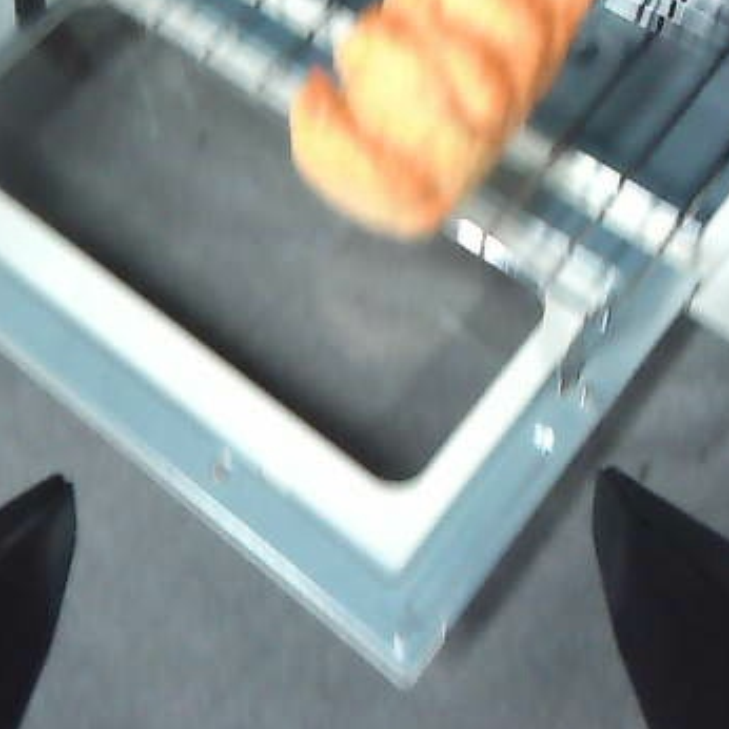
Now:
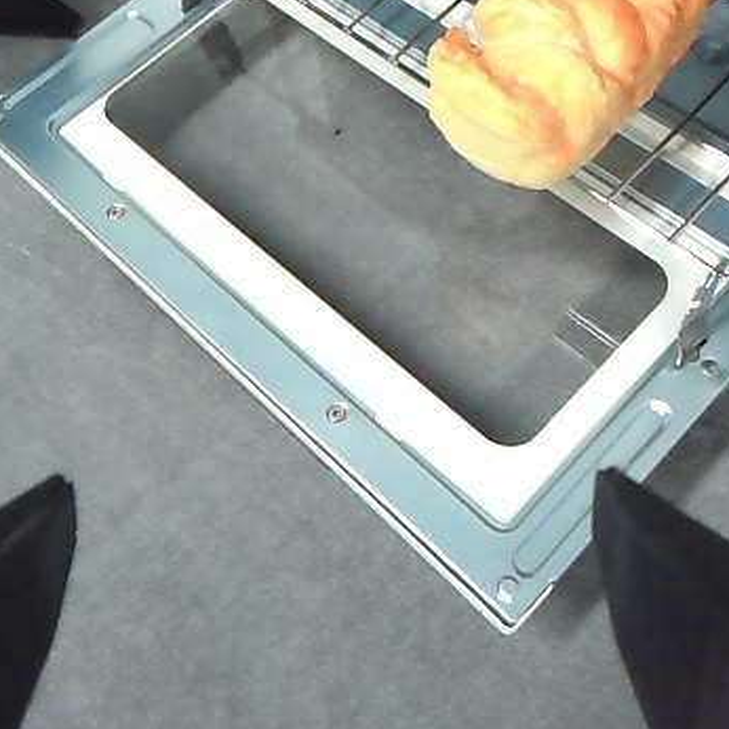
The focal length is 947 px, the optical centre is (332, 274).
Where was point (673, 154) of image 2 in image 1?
[543, 172]
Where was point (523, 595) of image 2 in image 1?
[418, 649]
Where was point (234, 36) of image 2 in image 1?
[80, 37]
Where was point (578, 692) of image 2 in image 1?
[474, 718]
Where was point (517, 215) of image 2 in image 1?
hidden
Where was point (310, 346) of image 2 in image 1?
[188, 396]
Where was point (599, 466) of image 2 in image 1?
[485, 503]
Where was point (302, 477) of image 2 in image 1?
[189, 523]
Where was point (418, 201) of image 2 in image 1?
[290, 215]
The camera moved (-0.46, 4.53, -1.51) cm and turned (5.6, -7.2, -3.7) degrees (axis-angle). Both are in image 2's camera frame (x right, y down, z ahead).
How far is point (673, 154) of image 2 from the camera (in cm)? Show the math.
In image 1: (543, 172)
Lens distortion: small
Corrected for the turn = (543, 172) rotated by (-5.6, 7.2, 3.7) degrees = (674, 281)
Parallax in y = 281 − 154 = 127 px
Pixels from centre = 281 − 274 = 7 px
Depth = (focal length × move down − pixels from centre × move ahead) / parallax = (947 × 4.53 − 7 × (-1.51)) / 127 = (4289.91 − (-10.57)) / 127 = 4300.48 / 127 = 33.9 cm
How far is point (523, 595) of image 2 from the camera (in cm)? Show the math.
In image 1: (418, 649)
Lens distortion: small
Corrected for the turn = (418, 649) rotated by (-5.6, 7.2, 3.7) degrees = (518, 778)
Parallax in y = 778 − 595 = 183 px
Pixels from centre = 778 − 274 = 504 px
Depth = (focal length × move down − pixels from centre × move ahead) / parallax = (947 × 4.53 − 504 × (-1.51)) / 183 = (4289.91 − (-761.04)) / 183 = 5050.95 / 183 = 27.6 cm
